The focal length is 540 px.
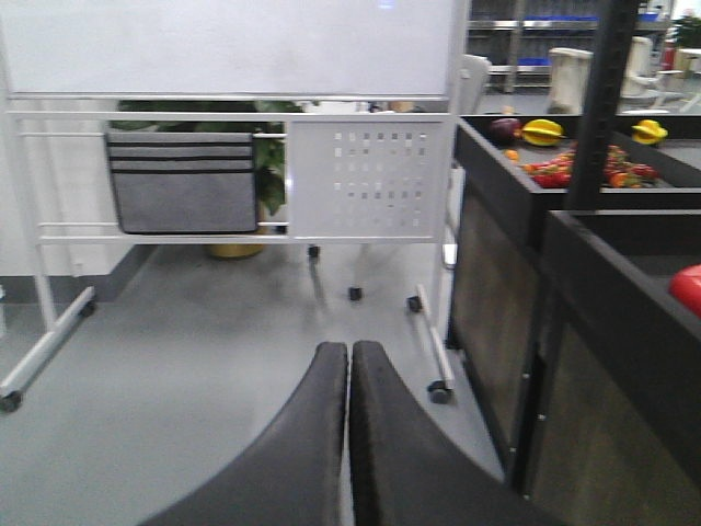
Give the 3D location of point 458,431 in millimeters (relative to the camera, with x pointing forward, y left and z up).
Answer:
(1477, -299, -502)

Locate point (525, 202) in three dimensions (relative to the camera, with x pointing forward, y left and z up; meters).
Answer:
(0.993, -0.323, 0.080)

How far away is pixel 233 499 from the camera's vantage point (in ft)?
0.206

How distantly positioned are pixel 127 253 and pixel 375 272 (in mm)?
1040

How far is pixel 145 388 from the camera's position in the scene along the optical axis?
162.8cm

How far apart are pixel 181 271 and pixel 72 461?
108.2 cm

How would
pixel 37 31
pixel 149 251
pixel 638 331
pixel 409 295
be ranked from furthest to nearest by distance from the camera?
pixel 149 251 → pixel 409 295 → pixel 37 31 → pixel 638 331

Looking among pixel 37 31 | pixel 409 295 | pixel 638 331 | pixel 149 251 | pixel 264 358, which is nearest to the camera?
pixel 638 331

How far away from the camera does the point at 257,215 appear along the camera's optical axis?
161.9 centimetres

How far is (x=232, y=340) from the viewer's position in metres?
1.872

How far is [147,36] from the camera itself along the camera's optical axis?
141.0 cm

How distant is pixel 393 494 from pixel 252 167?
5.011 ft

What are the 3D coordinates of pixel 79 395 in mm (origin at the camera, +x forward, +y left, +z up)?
(1596, 780, -434)

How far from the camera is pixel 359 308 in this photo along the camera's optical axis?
2.087m

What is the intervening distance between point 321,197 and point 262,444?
1.532 m

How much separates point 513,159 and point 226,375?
1.056 m

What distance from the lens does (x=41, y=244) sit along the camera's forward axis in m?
1.657

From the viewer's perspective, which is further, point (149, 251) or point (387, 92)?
point (149, 251)

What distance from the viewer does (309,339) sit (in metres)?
1.888

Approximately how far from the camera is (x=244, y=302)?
2115 mm

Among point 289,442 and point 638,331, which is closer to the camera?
point 289,442

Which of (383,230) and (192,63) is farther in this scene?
(383,230)

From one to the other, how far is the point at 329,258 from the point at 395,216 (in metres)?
0.929
